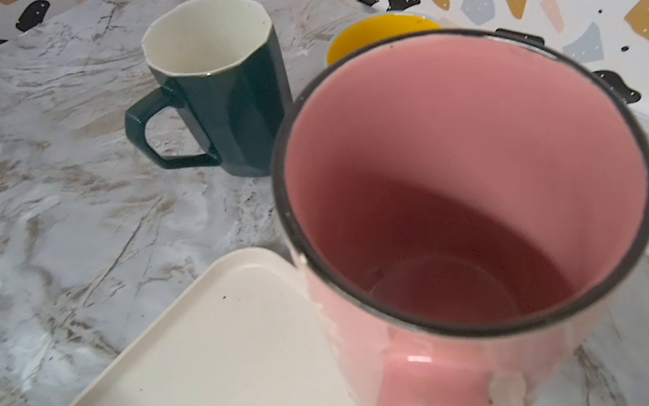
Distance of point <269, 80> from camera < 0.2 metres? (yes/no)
No.
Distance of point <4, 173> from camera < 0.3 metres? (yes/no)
No.
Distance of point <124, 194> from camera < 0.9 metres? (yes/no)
Yes.
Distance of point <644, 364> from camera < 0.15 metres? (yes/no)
No.
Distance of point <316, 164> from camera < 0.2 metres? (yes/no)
Yes.
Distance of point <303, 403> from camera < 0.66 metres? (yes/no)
Yes.
